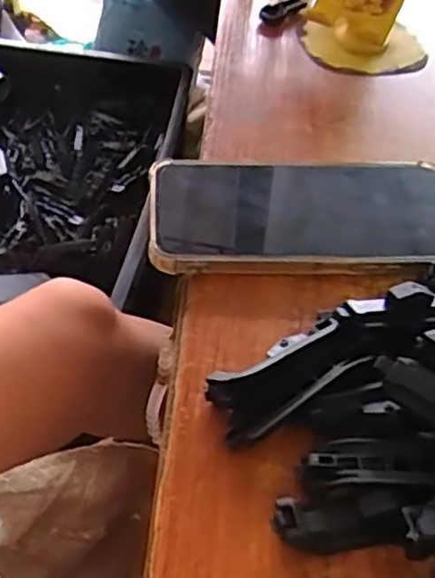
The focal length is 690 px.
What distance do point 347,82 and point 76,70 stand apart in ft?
2.11

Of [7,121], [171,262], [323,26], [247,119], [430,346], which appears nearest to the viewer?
[430,346]

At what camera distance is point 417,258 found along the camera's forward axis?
0.36 meters

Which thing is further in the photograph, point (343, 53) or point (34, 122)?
point (34, 122)

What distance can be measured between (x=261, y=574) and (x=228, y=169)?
218 mm

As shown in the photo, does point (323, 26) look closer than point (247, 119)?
No

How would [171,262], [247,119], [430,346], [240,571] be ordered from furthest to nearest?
[247,119]
[171,262]
[430,346]
[240,571]

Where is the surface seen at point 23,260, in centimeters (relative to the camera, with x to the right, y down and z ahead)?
(-21.9, -3.2, 76.8)

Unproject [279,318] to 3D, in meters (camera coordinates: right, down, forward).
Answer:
(0.029, 0.014, 0.343)

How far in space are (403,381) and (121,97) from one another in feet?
2.77

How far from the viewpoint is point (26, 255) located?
77.9 cm

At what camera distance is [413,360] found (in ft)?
0.95

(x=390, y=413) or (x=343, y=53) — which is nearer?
(x=390, y=413)

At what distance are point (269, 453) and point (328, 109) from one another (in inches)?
10.28

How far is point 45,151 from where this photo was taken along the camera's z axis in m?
0.96

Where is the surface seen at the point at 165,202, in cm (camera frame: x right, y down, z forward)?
(-2.9, -4.8, 37.8)

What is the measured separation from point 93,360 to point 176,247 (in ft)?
0.40

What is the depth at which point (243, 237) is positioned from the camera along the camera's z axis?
361 millimetres

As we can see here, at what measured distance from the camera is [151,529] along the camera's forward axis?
26.8 cm

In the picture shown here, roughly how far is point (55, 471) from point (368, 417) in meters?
0.14

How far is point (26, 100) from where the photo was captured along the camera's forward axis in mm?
1048

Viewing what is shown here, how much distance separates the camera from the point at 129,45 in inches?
43.14

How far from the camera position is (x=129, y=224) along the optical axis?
86.0 cm
